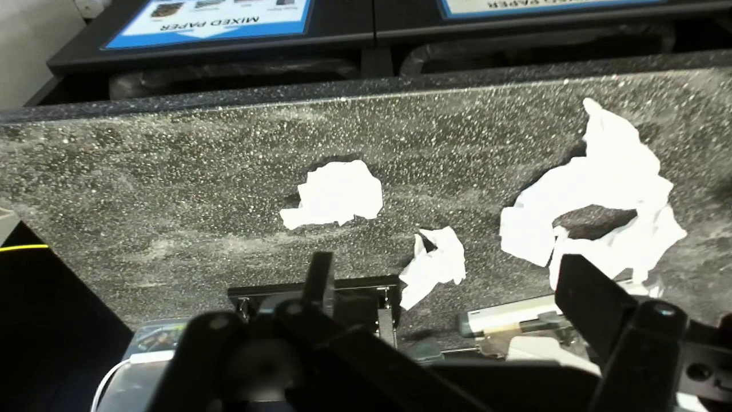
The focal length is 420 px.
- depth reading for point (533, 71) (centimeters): 42.1
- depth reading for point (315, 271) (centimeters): 13.9
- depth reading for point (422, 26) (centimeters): 55.6
